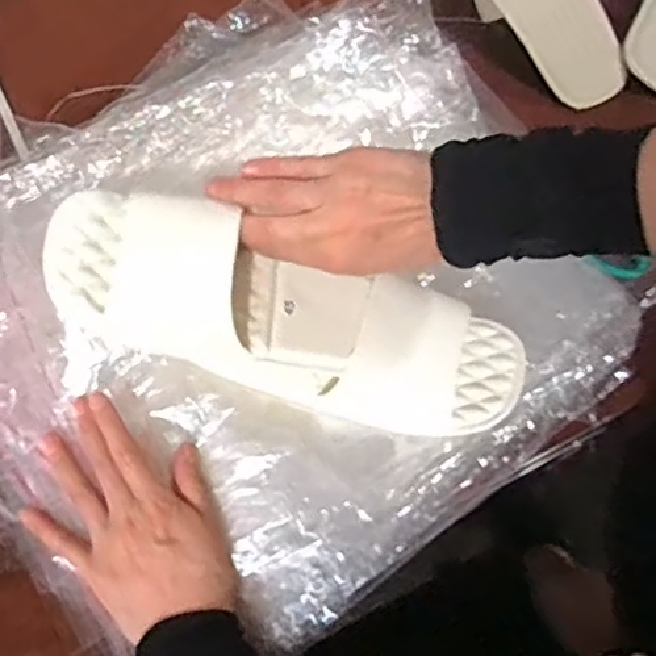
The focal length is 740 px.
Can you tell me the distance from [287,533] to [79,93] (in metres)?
0.402

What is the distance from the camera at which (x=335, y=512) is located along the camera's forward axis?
48.4 centimetres

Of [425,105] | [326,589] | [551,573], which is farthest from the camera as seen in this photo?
[551,573]

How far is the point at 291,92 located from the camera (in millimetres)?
550

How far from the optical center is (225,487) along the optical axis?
1.619 ft

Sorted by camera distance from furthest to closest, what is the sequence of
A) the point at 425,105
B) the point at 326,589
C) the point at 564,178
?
1. the point at 425,105
2. the point at 326,589
3. the point at 564,178

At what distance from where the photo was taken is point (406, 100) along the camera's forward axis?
1.828 ft

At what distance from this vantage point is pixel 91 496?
46.6 cm

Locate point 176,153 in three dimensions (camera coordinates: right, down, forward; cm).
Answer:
(-11.3, -12.9, 53.8)

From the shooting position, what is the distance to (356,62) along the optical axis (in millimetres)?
542

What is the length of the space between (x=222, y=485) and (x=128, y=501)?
0.216 feet

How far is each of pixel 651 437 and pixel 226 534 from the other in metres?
0.347

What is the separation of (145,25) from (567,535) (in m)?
0.692

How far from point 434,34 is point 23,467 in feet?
1.520

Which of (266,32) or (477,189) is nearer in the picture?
(477,189)

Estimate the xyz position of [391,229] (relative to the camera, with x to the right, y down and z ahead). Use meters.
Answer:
(0.033, -0.056, 0.432)

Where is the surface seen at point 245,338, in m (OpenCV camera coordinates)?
(-0.054, 0.007, 0.461)

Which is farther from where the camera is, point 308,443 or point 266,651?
point 308,443

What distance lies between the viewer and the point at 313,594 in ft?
1.563

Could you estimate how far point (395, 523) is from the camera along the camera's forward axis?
493mm

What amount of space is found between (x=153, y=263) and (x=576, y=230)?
238mm

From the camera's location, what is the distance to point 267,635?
18.27 inches

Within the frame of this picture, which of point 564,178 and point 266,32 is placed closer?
point 564,178
